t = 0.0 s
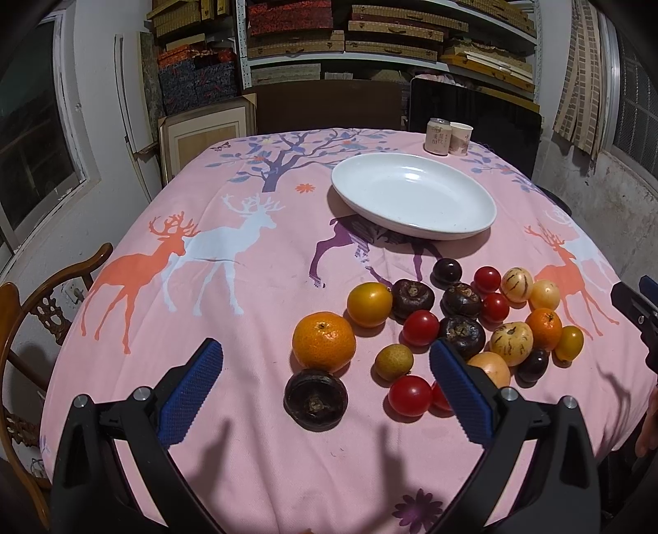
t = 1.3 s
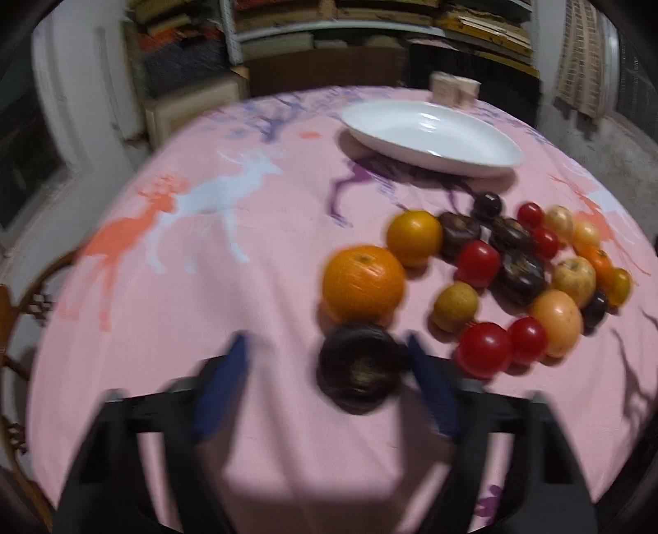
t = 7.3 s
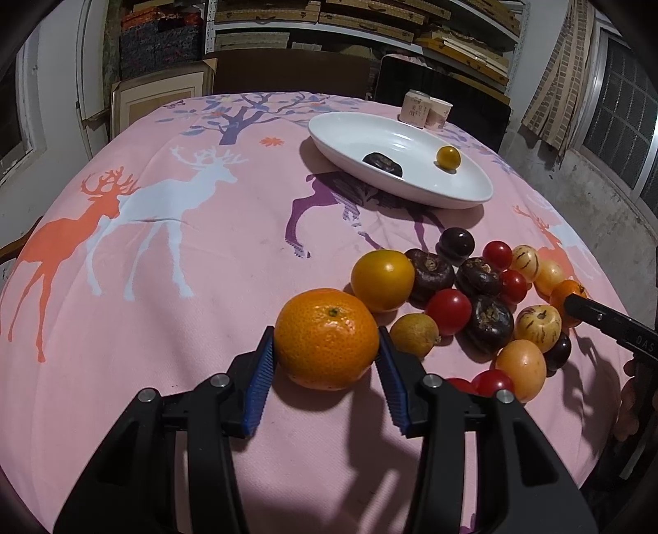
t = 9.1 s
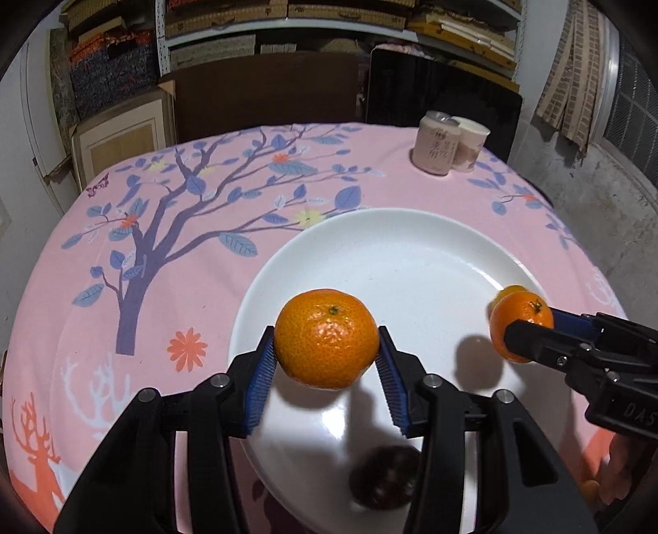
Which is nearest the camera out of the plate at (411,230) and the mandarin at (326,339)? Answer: the mandarin
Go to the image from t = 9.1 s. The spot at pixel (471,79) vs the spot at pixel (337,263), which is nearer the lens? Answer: the spot at pixel (337,263)
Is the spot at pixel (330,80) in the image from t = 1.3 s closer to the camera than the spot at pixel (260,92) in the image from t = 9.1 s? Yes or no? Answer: no
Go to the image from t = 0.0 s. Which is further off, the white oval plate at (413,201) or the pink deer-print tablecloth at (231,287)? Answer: the white oval plate
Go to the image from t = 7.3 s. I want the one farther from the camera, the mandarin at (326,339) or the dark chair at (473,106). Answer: the dark chair
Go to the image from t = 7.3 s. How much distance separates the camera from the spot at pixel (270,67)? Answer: 97.6 cm
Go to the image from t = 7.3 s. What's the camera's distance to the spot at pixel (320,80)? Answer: 107.3 cm
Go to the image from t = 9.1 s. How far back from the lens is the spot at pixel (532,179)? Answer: 110.6 cm
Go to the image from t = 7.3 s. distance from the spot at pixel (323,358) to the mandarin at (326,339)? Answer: 0.8 cm
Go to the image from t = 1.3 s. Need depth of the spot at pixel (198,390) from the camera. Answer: 7.0 cm
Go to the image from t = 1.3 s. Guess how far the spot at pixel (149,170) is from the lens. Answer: 31.5 cm
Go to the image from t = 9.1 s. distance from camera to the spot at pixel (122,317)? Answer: 16.6 cm
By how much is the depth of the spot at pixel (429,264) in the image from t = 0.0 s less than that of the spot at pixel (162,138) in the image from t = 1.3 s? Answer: 86.5 cm
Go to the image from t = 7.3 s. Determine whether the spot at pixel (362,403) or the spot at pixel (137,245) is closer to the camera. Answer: the spot at pixel (362,403)
